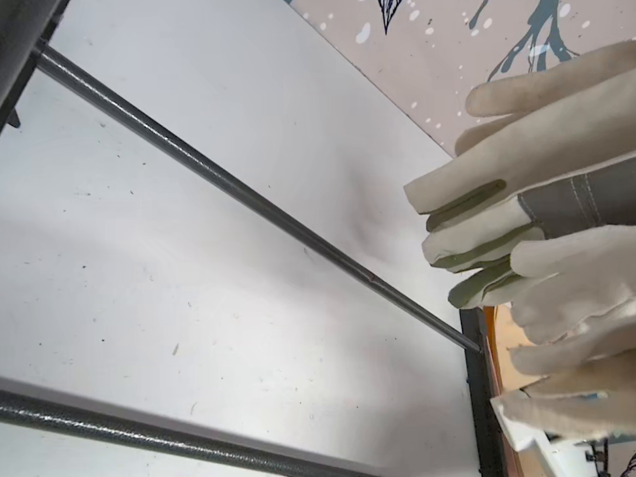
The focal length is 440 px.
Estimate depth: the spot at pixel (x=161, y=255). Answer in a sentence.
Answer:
The scene depth at the spot at pixel (x=161, y=255) is 11.6 in.
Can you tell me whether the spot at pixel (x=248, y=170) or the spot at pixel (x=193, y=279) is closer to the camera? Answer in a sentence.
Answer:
In this photo, of the spot at pixel (x=248, y=170) and the spot at pixel (x=193, y=279), the one closer to the camera is the spot at pixel (x=193, y=279).
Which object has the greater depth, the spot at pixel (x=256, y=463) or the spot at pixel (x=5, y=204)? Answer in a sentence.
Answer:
Of the spot at pixel (x=256, y=463) and the spot at pixel (x=5, y=204), the one farther from the camera is the spot at pixel (x=256, y=463).
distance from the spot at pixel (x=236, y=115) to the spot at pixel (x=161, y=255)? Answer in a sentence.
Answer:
Going straight from the spot at pixel (x=236, y=115) to the spot at pixel (x=161, y=255) covers 6.4 in.
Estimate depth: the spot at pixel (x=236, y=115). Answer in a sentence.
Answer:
Looking through the camera, the spot at pixel (x=236, y=115) is about 16.1 in away.
